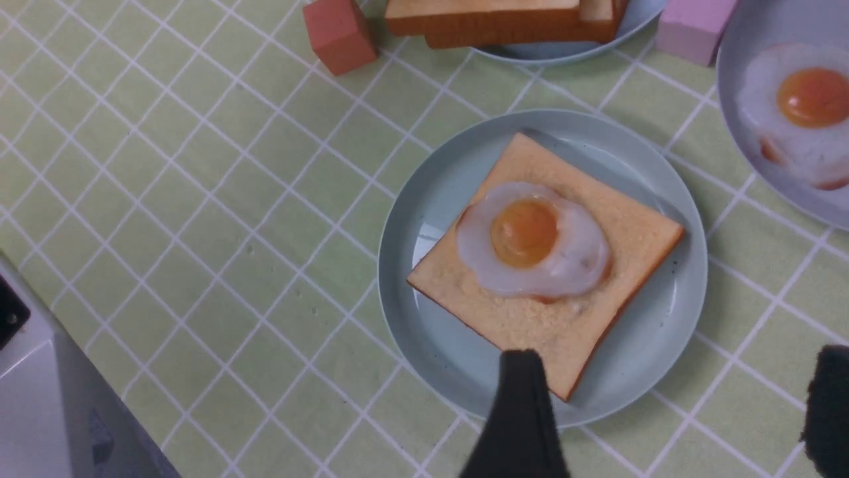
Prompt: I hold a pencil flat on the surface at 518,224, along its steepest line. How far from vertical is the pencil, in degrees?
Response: 82

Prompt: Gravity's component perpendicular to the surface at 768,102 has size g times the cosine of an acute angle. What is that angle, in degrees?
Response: 3

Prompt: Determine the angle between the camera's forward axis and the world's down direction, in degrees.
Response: 22

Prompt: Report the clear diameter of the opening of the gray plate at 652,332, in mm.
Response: 179

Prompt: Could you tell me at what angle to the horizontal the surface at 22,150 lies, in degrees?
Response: 0

